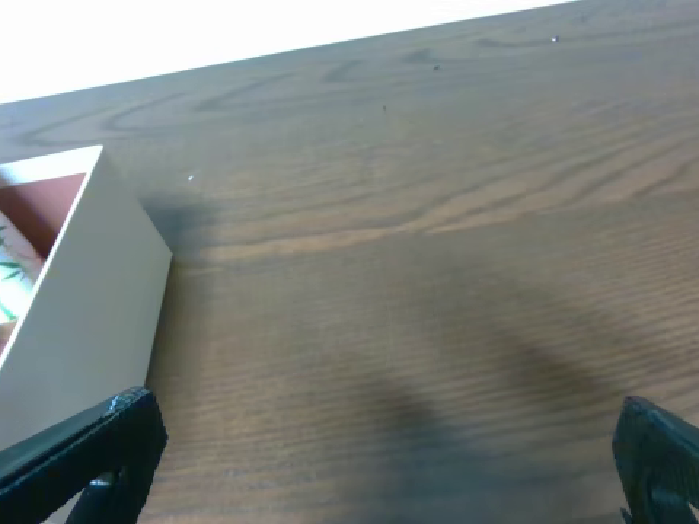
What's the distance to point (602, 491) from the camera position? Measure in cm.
19.2 centimetres.
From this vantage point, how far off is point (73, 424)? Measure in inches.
3.0 inches.
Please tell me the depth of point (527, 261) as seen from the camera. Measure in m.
0.284 metres.
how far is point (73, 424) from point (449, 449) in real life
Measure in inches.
7.0 inches.
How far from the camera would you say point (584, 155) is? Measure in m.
0.344 metres.
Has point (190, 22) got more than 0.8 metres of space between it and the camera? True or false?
False.
